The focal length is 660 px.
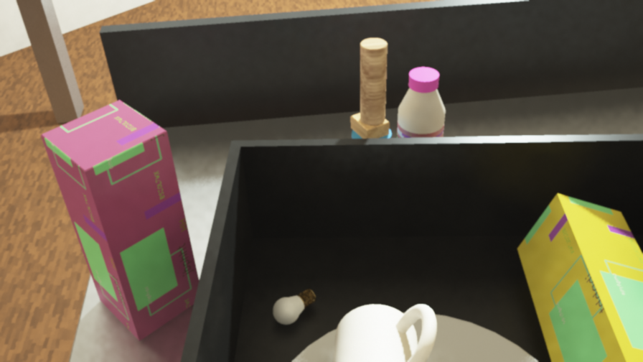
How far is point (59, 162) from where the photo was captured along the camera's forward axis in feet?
1.663

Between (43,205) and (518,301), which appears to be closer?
(518,301)

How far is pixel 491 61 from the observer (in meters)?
0.901

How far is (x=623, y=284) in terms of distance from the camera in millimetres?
508

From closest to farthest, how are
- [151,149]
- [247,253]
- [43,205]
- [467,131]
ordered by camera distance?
[151,149] → [247,253] → [467,131] → [43,205]

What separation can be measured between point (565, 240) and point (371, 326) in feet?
0.612

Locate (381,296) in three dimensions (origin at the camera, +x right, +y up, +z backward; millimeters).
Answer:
(56, -108, -617)

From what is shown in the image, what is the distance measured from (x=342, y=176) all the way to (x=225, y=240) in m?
0.150

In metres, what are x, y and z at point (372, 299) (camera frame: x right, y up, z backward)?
(0.048, -0.111, -0.614)

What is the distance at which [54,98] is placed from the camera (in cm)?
200.6

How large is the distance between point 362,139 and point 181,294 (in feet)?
0.719

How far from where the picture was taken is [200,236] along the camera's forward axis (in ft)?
2.281

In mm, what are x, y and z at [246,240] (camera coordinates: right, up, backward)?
(-73, -59, -641)

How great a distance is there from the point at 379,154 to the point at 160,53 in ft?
1.228

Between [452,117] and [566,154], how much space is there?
10.30 inches

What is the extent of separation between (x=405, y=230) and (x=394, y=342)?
0.211 metres

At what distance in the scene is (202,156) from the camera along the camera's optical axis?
2.655 ft

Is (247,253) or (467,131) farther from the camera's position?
(467,131)

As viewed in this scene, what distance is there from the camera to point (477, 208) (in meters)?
0.654

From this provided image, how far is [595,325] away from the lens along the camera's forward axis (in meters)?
0.483

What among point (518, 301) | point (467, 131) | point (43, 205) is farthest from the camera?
point (43, 205)

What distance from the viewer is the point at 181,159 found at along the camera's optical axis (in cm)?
80.6
